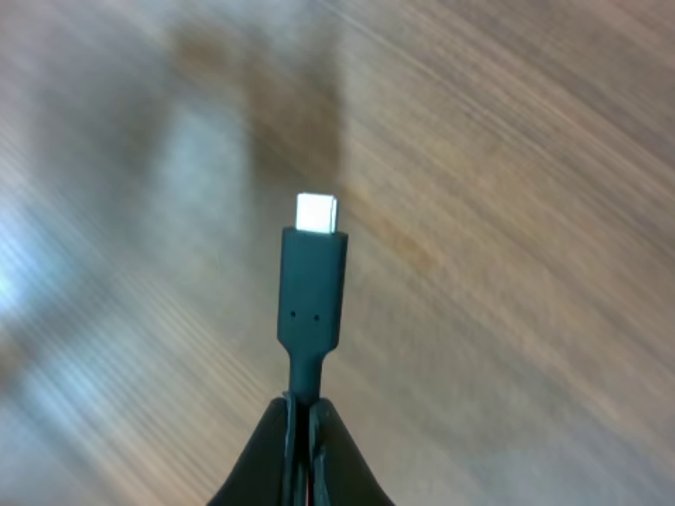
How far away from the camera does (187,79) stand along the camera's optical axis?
0.327 metres

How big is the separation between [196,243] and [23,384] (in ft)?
0.549

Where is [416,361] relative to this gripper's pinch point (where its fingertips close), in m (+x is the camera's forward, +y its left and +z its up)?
(0.214, -0.060, -0.038)

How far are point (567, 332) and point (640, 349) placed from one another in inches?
1.79

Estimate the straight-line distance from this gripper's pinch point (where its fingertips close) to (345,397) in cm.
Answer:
22.3

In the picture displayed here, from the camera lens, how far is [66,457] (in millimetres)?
313

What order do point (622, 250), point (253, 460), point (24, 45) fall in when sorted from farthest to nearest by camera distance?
1. point (24, 45)
2. point (622, 250)
3. point (253, 460)

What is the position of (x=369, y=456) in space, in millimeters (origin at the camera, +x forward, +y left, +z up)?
(306, -20, -135)

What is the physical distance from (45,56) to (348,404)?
1.130ft

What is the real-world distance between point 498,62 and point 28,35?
1.157ft

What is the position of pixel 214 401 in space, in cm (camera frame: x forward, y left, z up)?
(31.2, 8.6, -10.3)

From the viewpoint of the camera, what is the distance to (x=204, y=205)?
1.052ft

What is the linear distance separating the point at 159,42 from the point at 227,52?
5.3cm

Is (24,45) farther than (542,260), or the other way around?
(24,45)

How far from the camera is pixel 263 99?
32.4 centimetres

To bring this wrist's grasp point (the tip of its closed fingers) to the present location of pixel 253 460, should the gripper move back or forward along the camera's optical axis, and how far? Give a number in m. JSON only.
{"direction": "back", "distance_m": 0.029}

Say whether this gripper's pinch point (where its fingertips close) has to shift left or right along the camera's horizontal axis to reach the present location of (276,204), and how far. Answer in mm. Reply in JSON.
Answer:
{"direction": "left", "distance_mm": 36}

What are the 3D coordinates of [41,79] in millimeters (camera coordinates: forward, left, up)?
(331, 228, 134)

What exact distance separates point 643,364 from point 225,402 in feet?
0.899

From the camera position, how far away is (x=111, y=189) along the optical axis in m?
0.324

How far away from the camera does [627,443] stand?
30.2cm

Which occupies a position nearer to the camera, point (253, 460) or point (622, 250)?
point (253, 460)

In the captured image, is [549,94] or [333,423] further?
[549,94]

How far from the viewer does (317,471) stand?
0.065m

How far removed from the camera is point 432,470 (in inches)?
11.96

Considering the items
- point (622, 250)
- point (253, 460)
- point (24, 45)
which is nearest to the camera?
point (253, 460)

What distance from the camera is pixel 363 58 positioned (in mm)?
323
